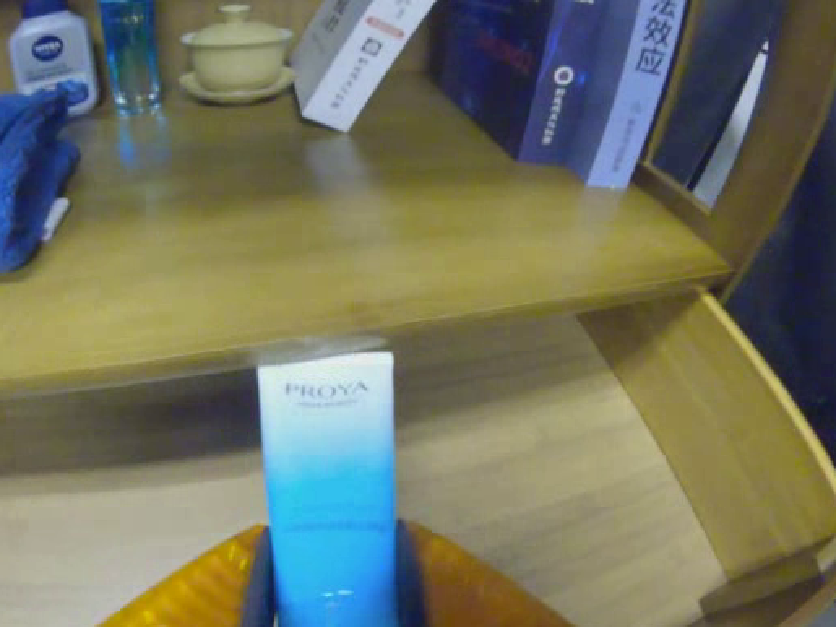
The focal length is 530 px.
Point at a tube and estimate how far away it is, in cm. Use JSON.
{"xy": [328, 507], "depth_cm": 13.5}
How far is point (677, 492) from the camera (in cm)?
27.1
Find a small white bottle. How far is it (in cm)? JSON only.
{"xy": [52, 52], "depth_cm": 28.8}
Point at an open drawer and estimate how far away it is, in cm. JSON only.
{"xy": [68, 507], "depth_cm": 24.8}
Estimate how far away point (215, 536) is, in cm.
24.7
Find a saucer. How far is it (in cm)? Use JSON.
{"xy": [241, 96], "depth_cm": 33.4}
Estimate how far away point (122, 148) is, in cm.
29.8
